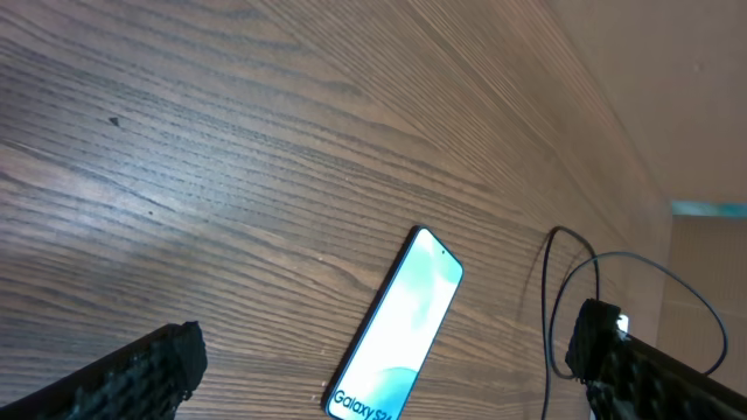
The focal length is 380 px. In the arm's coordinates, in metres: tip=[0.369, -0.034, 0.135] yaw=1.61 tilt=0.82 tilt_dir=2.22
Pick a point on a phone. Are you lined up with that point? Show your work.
Phone: at (371, 384)
Going straight down, the gripper lands at: (195, 265)
Offset right in the picture ≈ 0.120 m
Offset up in the picture ≈ -0.100 m
Picture right, in the arm's axes = (cos(yaw), sin(yaw)) = (cos(1.61), sin(1.61)) = (-0.039, 0.999)
Picture up, in the arm's axes = (-sin(yaw), cos(yaw)) = (-0.999, -0.039)
Move = offset right × picture right + offset up × picture up = 0.120 × (-0.039, 0.999) + (-0.100) × (-0.999, -0.039) = (0.095, 0.124) m
New position = tip + move = (0.369, -0.034) + (0.095, 0.124) = (0.464, 0.090) m
Distance to move = √(0.095² + 0.124²) = 0.156 m
Lined up (within 0.02 m)? 0.156 ≥ 0.02, so no
